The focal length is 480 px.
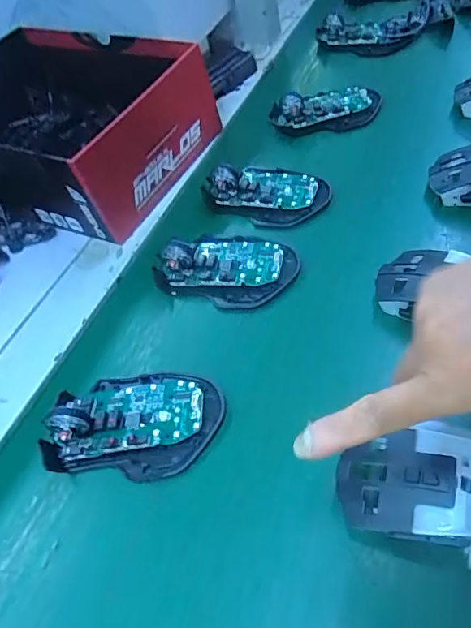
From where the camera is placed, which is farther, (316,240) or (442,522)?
(316,240)

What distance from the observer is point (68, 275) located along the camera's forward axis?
451 mm

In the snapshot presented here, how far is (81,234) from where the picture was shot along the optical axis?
18.62 inches

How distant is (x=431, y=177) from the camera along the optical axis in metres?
0.394

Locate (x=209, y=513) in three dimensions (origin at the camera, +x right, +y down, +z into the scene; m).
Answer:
(-0.013, 0.121, 0.297)

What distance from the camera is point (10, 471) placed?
34.4cm

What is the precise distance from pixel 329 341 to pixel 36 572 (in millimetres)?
230

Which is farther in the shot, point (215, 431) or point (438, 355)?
point (215, 431)

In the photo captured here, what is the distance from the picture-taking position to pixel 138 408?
33.9 centimetres

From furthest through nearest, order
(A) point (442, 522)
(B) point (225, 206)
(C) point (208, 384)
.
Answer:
(B) point (225, 206) > (C) point (208, 384) > (A) point (442, 522)

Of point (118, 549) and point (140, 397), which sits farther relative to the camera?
point (140, 397)

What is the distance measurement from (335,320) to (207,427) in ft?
0.402

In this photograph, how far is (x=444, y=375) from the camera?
0.594 feet

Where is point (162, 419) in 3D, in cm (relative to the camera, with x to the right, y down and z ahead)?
(-4.6, 7.0, 33.0)

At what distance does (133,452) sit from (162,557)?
0.067 m

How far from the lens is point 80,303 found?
1.393 ft

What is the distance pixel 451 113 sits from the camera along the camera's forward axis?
1.540 feet

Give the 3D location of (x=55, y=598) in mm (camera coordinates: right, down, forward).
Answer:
(-98, 161, 289)

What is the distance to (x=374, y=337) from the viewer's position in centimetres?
34.3

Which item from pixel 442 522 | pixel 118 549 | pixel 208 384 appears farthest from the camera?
pixel 208 384

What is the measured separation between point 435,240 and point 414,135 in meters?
0.152

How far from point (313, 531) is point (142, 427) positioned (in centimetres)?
12.9

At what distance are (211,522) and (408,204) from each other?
0.975 ft
